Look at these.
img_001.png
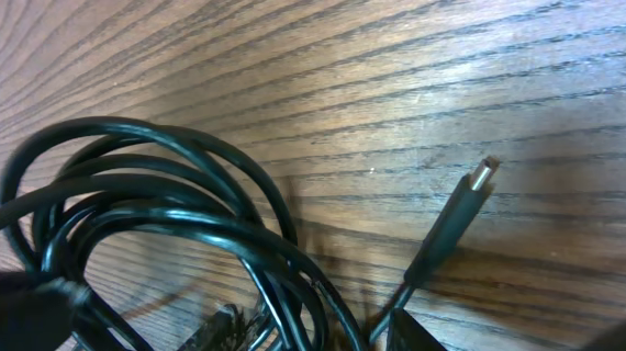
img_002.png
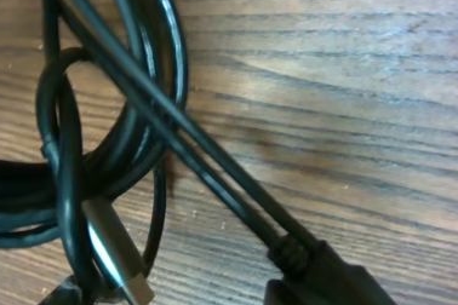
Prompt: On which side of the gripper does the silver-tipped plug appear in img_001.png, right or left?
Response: right

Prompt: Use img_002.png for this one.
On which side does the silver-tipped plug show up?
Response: left

